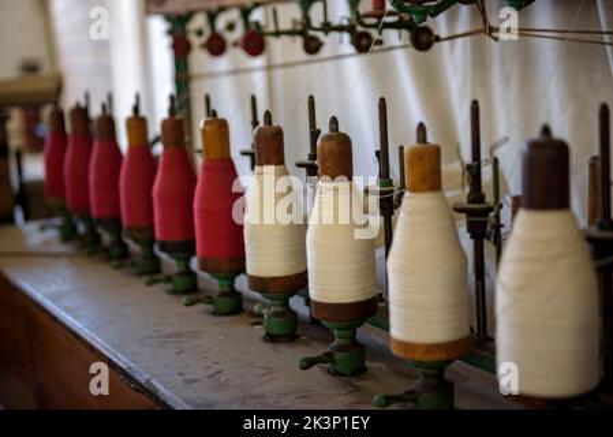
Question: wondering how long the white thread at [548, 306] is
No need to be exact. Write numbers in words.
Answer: eighteen centimetres

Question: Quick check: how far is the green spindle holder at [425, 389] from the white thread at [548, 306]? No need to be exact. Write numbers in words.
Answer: twenty-one centimetres

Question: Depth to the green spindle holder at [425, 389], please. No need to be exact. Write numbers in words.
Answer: one hundred thirty-four centimetres

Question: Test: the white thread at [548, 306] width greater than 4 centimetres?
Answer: yep

